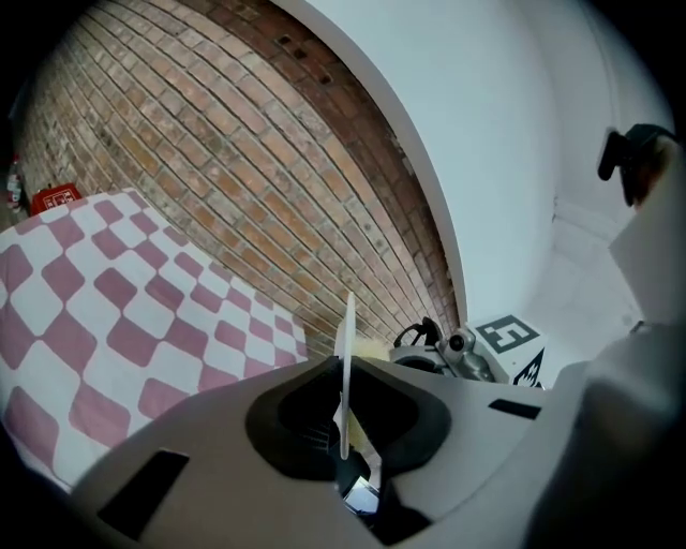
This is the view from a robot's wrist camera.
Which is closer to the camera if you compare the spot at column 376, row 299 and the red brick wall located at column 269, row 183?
For the spot at column 376, row 299 versus the red brick wall located at column 269, row 183, closer to the camera is the red brick wall located at column 269, row 183.

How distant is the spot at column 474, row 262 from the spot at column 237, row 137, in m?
Going straight from the spot at column 237, row 137 to the spot at column 474, row 262 covers 0.980 m.

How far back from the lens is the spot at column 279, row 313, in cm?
From the viewpoint of this photo, the spot at column 279, row 313 is 57.6 cm away.

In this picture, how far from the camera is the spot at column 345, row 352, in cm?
The spot at column 345, row 352 has a depth from the camera of 10.4 cm.

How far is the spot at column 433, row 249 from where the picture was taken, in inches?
The camera is separated from the spot at column 433, row 249 by 26.9 in.

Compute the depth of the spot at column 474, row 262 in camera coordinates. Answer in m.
From the lens, the spot at column 474, row 262 is about 0.608 m away.

